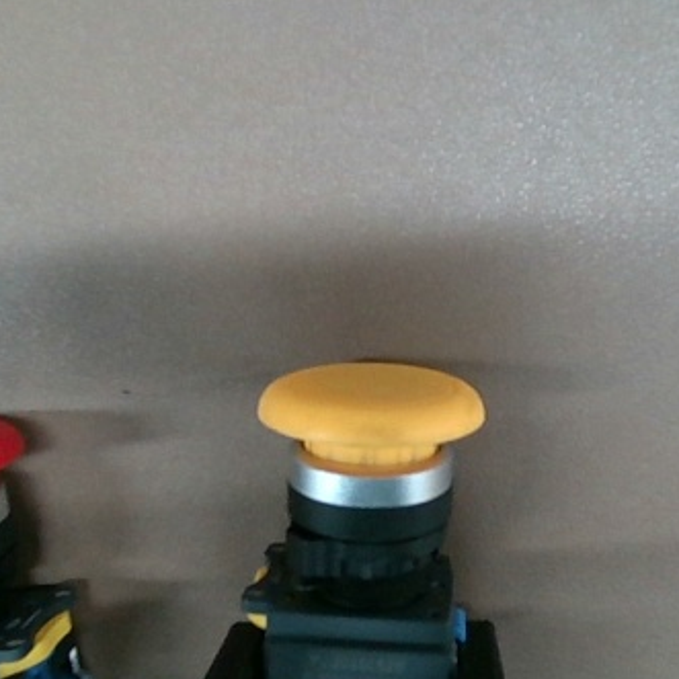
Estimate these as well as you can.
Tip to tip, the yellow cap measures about 0.039 m.
